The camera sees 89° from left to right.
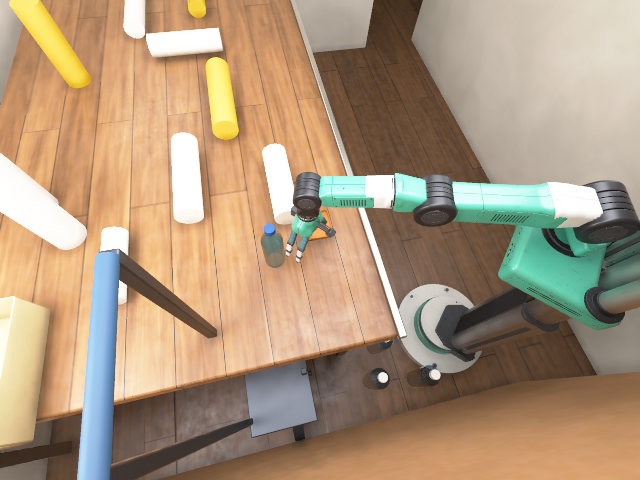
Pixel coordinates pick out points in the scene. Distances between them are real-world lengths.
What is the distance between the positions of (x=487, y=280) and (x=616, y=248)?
46.48 inches

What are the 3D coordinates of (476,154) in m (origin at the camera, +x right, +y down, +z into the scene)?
(1.147, -0.627, 2.375)

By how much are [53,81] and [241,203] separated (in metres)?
1.079

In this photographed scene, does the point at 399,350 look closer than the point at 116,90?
No

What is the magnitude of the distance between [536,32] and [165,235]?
6.882ft

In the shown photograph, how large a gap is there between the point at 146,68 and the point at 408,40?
7.922 feet

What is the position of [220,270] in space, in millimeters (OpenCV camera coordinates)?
(-331, 102, 1079)

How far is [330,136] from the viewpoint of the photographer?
1366 millimetres

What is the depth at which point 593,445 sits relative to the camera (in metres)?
0.510

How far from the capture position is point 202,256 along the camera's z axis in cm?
109.8

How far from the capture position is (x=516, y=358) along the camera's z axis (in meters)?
1.756

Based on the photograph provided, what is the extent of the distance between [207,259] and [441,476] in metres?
0.868

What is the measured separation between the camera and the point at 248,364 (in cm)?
95.4

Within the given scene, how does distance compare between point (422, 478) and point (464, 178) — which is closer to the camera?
point (422, 478)

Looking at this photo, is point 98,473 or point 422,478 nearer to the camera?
point 98,473

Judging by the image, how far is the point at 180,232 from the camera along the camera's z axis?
1.134 metres

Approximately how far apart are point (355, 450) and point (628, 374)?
94.2 cm

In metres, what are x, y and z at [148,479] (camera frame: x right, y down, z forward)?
(-0.766, 1.070, 1.448)

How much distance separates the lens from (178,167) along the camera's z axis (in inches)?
44.99

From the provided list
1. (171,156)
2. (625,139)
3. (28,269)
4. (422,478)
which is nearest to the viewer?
(422,478)

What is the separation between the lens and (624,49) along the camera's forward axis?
4.416 feet

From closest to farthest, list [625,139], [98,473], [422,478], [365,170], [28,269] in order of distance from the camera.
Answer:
[98,473], [422,478], [28,269], [625,139], [365,170]

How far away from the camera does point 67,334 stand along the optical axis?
3.174 feet
